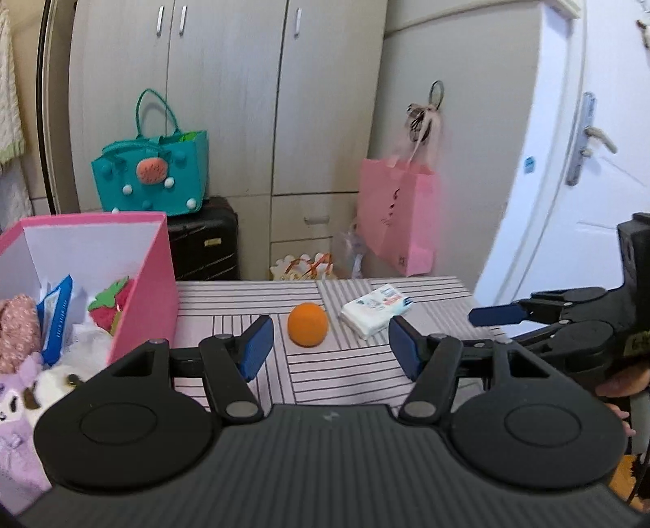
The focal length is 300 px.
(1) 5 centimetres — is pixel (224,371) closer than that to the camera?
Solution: Nope
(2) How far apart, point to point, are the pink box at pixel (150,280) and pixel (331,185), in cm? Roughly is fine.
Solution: About 94 centimetres
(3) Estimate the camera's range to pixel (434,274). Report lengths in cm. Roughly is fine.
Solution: About 75 centimetres
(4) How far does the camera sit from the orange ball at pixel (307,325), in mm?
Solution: About 276 millimetres
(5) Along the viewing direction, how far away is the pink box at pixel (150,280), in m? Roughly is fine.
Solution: About 0.20 metres
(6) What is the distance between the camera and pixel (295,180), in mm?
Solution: About 1035 millimetres
